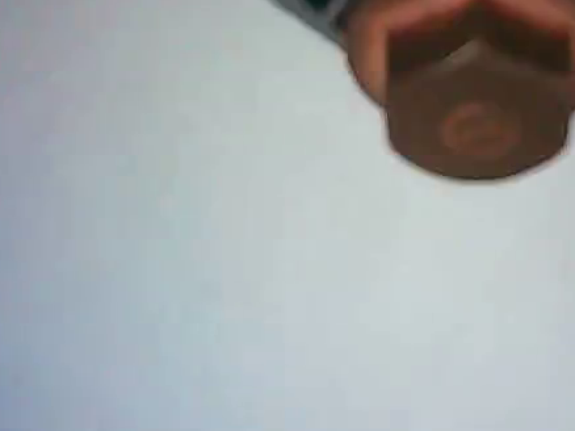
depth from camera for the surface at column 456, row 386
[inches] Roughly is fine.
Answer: Maybe 10 inches.
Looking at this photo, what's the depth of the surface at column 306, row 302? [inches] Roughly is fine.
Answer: Looks like 10 inches.
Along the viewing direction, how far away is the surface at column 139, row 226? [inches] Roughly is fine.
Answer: Estimated at 11 inches.
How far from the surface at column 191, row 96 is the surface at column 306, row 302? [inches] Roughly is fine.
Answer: About 4 inches, straight-line.
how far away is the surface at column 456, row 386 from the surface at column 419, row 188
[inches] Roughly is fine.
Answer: My estimate is 4 inches.
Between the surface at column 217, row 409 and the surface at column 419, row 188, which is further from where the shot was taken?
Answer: Farther: the surface at column 217, row 409
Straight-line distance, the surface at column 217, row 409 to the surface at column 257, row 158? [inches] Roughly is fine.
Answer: About 5 inches, straight-line.
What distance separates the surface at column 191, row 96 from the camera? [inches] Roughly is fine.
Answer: Roughly 10 inches from the viewpoint.
